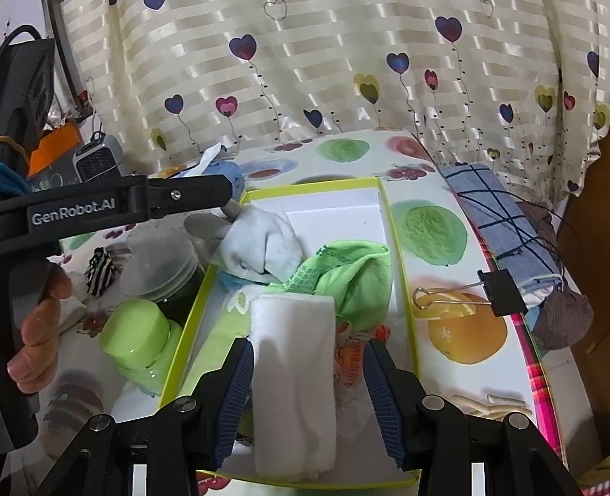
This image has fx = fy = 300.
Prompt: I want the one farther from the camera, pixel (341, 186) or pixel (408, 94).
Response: Pixel (408, 94).

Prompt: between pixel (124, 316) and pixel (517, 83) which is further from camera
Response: Pixel (517, 83).

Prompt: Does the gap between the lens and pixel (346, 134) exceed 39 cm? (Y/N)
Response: Y.

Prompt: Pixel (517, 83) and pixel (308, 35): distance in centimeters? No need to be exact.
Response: About 50 cm.

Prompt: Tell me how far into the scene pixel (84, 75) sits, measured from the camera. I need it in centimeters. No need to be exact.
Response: About 47 cm.

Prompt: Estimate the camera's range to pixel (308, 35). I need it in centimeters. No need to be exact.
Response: About 51 cm.

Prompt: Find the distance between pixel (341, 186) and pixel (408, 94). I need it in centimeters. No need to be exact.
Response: About 40 cm.

